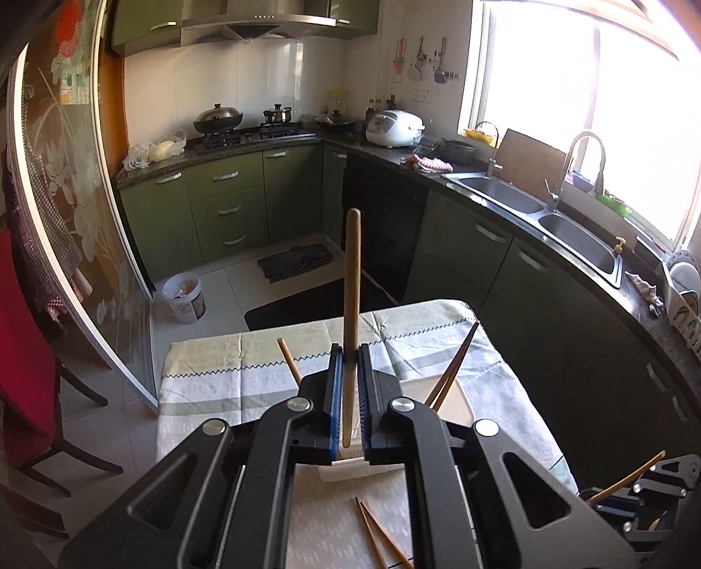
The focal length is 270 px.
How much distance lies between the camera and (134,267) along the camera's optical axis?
1.190 metres

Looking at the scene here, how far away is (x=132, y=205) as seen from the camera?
107.9 cm

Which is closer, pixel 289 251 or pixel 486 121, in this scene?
pixel 486 121

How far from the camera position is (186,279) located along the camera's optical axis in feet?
4.411

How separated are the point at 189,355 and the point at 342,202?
1.351 m

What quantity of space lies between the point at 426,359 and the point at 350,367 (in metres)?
0.349

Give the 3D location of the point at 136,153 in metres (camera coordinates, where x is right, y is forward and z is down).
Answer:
(-1.268, 1.085, -0.798)

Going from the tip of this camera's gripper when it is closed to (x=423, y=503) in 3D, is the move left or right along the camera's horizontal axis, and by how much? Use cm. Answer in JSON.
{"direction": "right", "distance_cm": 1.6}

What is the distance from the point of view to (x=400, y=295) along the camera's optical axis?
142.5cm

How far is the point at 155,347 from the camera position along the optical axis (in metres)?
1.158

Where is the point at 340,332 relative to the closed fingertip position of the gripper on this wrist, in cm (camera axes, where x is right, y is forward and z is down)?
(-1.3, 33.7, 4.6)

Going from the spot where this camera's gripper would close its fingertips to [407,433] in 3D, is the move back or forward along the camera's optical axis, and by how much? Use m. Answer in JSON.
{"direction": "back", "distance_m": 0.059}

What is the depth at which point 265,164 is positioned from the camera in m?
1.427

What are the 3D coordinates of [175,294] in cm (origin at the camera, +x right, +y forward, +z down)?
(-96.2, 128.3, 4.4)

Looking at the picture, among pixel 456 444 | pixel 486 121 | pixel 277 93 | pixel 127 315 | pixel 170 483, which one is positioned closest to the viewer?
pixel 170 483

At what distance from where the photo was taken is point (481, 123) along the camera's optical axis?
1.141 meters

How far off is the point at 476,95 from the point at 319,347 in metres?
1.634

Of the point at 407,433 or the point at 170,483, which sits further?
the point at 407,433

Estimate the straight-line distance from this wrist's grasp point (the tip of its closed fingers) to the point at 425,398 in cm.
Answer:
14.8

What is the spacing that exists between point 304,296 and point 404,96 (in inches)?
58.79

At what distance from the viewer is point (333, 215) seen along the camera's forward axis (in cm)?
174.5

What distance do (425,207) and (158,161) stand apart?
4.940 feet

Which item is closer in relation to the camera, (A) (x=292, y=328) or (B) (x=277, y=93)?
(A) (x=292, y=328)

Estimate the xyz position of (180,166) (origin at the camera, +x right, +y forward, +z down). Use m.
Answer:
(-0.900, 1.141, -0.647)

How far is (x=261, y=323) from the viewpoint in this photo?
4.568 feet

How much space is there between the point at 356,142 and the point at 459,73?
0.776 metres

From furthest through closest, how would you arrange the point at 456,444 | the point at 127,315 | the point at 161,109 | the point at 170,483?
1. the point at 161,109
2. the point at 127,315
3. the point at 456,444
4. the point at 170,483
